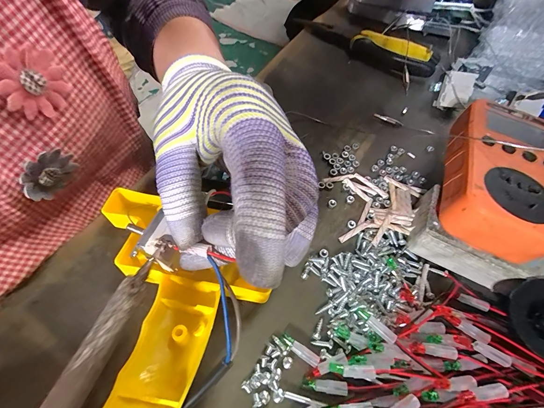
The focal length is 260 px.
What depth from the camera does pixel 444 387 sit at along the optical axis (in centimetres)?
15.2

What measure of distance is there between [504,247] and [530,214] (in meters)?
0.024

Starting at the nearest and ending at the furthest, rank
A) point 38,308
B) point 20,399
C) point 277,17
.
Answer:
point 20,399, point 38,308, point 277,17

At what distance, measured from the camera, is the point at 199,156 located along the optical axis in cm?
14.5

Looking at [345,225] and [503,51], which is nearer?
[345,225]

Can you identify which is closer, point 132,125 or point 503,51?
point 132,125

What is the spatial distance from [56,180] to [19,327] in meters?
0.095

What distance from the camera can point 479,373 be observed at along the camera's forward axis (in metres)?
0.162

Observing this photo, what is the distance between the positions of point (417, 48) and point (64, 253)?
0.427 m

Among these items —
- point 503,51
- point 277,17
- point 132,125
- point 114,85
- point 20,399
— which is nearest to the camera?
point 20,399

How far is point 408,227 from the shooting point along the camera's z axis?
21.4 centimetres

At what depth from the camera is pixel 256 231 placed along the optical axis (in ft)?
0.277

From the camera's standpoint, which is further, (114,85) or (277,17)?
(277,17)

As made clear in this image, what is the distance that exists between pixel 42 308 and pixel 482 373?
0.927 ft

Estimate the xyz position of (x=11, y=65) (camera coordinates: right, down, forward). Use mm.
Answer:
(-142, -75, 143)

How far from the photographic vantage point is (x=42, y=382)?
0.150 meters

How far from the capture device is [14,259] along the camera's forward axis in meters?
0.172

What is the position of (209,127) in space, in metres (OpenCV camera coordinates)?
(-0.029, -0.036, 0.121)

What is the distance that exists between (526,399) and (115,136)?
0.333 metres

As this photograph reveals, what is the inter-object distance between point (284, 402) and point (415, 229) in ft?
0.496

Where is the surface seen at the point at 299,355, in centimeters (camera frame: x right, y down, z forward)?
(1.7, 9.6, 16.7)

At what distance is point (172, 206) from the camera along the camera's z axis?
13.5 centimetres

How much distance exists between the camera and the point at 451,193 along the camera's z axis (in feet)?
0.591
